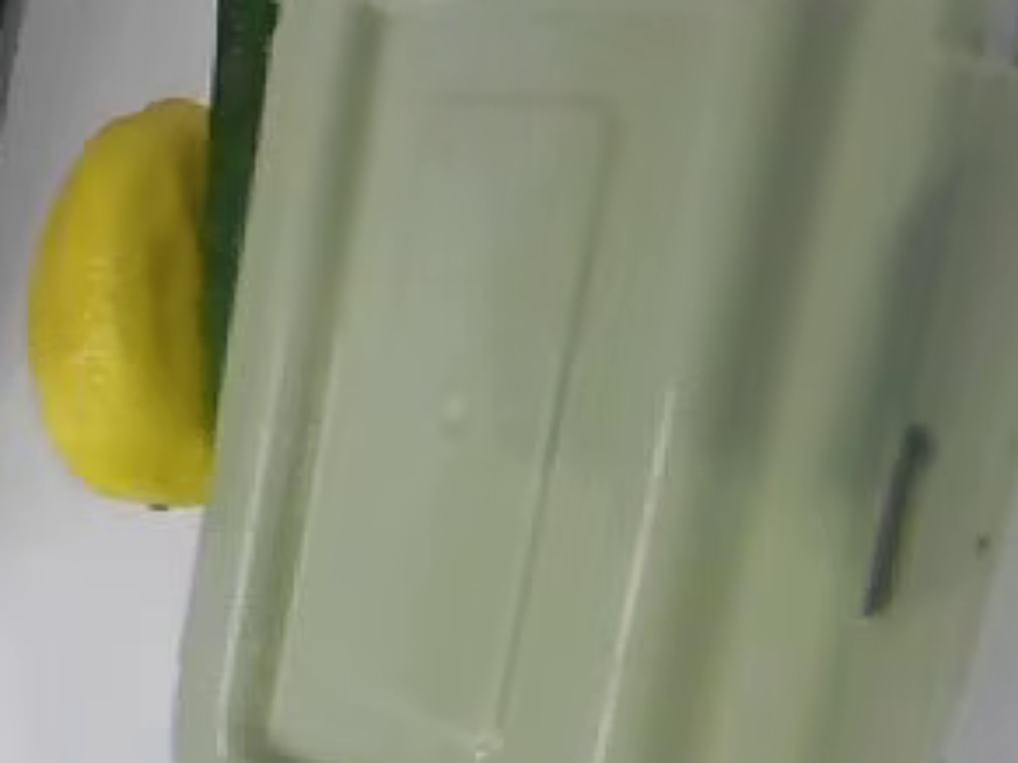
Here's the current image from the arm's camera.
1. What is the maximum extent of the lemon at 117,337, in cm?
6.5 centimeters
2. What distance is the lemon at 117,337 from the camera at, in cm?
28.1 centimeters
